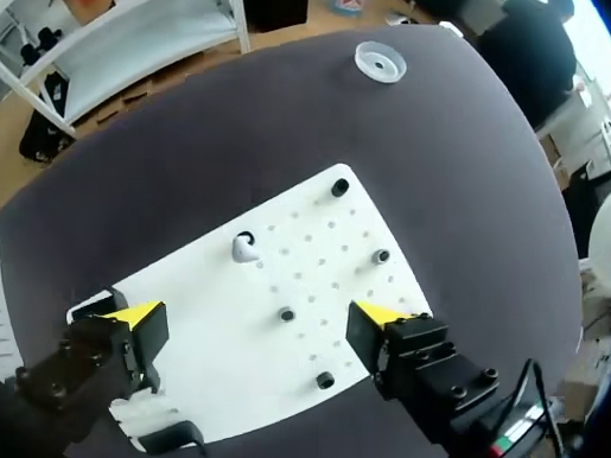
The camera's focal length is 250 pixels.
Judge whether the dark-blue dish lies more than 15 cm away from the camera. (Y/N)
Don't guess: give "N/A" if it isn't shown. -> N/A
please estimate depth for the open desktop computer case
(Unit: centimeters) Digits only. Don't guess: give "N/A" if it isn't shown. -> N/A
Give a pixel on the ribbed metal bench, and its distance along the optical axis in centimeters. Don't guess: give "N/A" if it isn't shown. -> N/A
